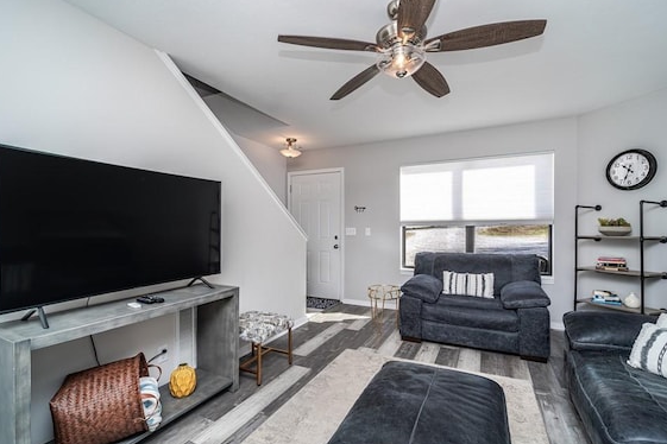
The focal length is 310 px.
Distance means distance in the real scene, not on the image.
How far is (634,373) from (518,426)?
72cm

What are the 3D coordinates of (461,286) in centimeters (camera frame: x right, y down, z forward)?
(150, 76, 358)

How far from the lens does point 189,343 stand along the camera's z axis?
2556mm

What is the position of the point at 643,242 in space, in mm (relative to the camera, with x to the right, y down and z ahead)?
(3196, 215, 3143)

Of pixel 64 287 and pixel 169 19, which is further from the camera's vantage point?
pixel 169 19

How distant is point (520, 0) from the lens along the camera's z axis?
1750 millimetres

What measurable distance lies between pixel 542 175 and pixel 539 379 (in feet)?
8.16

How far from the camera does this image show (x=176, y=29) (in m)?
2.06

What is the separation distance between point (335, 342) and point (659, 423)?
2.48 meters

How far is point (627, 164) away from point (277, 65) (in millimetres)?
3730

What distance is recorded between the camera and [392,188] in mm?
4733

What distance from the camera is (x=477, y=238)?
426 cm

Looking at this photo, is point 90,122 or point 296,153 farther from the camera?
point 296,153

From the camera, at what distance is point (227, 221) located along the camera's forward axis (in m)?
2.89

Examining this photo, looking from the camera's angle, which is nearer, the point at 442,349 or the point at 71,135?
the point at 71,135

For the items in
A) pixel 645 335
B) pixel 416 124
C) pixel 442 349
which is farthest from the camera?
pixel 416 124

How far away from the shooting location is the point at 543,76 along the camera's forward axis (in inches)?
105

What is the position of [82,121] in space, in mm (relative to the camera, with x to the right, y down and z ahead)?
(-1538, -615, 1885)

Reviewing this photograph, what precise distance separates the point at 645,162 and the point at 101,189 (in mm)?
4734

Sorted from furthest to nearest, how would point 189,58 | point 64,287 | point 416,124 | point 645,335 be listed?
point 416,124 → point 189,58 → point 645,335 → point 64,287

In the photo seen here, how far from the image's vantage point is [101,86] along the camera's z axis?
1.98 meters

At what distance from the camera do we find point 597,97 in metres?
3.13

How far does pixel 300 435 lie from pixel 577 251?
367cm
